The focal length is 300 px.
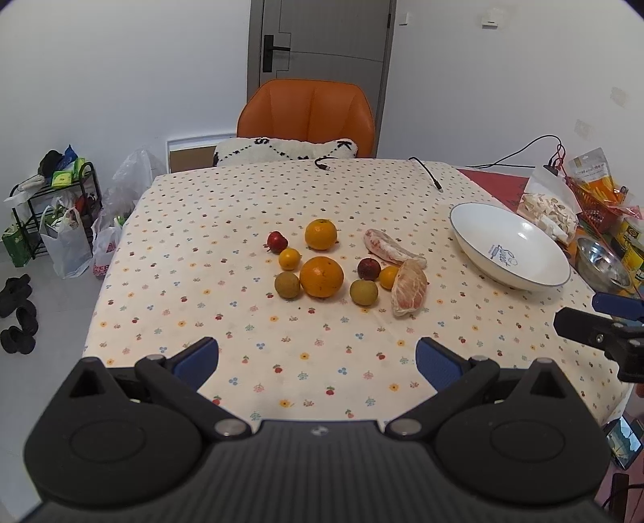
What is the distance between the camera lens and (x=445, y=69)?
1.154 metres

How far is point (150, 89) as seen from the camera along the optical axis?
1275 mm

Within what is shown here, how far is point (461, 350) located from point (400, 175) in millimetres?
450

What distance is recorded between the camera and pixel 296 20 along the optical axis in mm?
1274

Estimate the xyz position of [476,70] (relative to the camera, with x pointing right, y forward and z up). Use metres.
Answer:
(0.699, 0.977, 0.882)

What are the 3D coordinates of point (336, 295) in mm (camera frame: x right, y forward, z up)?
(18, 310, -27)

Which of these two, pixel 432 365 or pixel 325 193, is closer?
pixel 432 365

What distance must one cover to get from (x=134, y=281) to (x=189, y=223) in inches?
5.22

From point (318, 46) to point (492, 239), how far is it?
1.635 meters

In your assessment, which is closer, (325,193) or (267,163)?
(325,193)

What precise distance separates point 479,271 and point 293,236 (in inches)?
10.02

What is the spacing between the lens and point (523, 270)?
14.43 inches

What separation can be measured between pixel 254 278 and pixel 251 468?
0.281 meters

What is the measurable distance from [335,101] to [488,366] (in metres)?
1.058

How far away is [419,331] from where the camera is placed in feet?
0.908

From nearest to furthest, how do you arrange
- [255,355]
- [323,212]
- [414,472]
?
1. [414,472]
2. [255,355]
3. [323,212]

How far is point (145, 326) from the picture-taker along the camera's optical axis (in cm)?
25.2

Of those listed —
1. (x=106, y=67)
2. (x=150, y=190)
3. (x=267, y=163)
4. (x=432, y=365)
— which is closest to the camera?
(x=432, y=365)

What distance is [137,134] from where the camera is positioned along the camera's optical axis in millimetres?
1404

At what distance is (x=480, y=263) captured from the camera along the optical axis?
1.105 feet

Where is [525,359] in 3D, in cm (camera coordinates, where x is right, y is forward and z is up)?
(21.8, 25.1, -9.6)

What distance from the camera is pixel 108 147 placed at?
136.7 cm

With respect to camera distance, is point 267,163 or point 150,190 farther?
point 267,163
